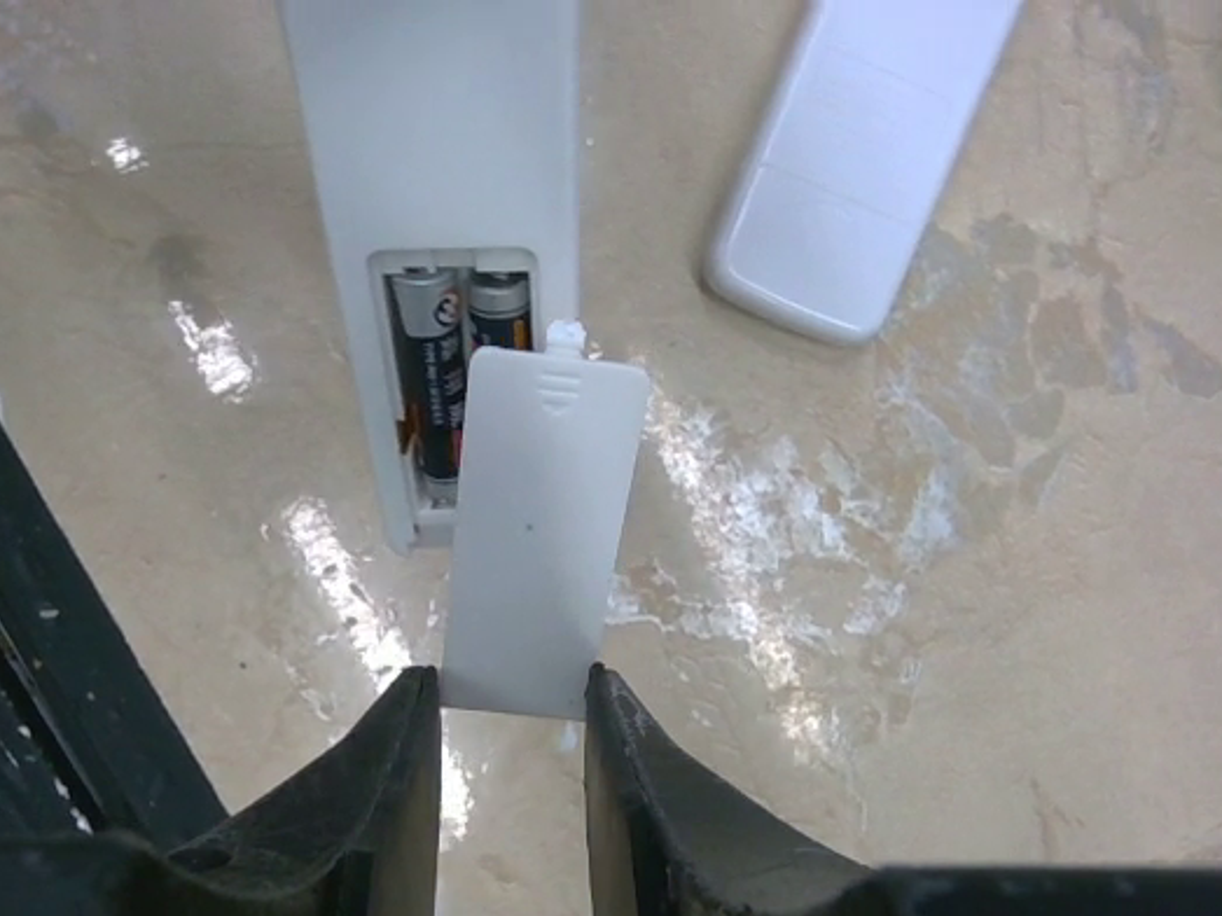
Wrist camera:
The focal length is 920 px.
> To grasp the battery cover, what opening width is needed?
0.9 inches
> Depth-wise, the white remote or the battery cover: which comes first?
The battery cover
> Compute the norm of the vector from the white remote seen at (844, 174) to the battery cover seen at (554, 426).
6.8 inches
